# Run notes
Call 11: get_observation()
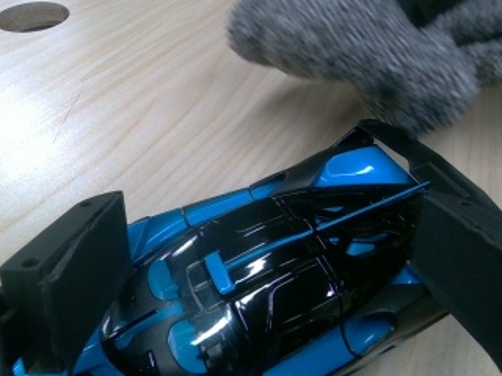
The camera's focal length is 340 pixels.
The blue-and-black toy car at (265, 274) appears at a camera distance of 8.8 centimeters.
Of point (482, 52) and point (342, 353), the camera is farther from point (482, 52).
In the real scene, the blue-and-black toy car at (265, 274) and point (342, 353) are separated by 2.7 centimeters, point to point.
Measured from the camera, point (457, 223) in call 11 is 7.3 centimeters away.
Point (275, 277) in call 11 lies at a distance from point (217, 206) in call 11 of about 3.3 centimeters.
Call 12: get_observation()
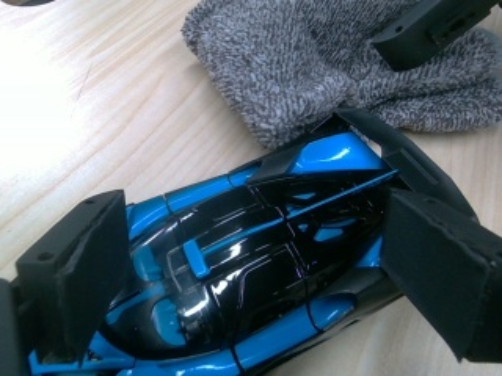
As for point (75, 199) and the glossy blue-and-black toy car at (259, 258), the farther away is point (75, 199).
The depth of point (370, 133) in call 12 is 13.5 centimeters.
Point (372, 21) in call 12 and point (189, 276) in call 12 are 15.5 centimeters apart.
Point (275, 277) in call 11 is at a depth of 8.7 centimeters.
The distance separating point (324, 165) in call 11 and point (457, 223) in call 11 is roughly 5.3 centimeters.
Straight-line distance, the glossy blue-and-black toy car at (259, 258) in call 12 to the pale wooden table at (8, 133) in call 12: 14.0 centimeters.
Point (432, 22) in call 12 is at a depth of 14.7 centimeters.
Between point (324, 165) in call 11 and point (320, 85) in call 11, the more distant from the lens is point (320, 85) in call 11.
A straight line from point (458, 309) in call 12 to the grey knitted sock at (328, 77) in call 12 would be 12.0 centimeters long.
